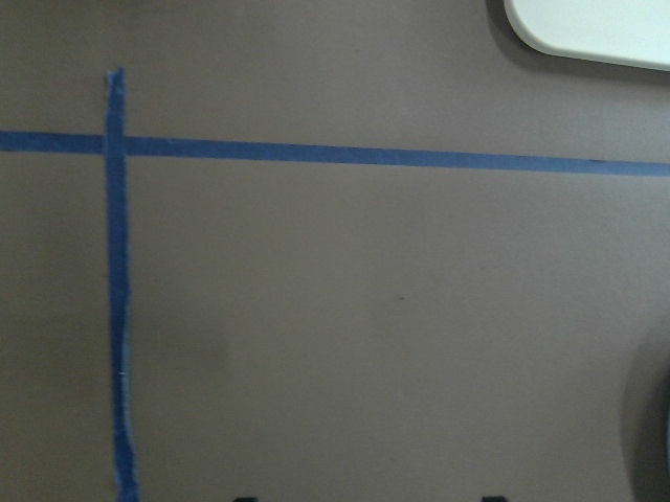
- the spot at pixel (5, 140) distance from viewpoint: 22.7 centimeters.
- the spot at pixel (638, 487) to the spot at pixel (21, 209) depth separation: 7.5 centimeters.
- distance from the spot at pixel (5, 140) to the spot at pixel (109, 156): 4.5 centimeters.
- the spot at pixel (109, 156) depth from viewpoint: 24.0 centimeters.
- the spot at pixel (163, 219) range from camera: 24.2 centimeters.
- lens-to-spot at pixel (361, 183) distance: 27.6 centimeters.
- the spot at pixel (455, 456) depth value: 26.8 centimeters.
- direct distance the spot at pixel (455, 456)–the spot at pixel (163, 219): 20.1 centimeters.
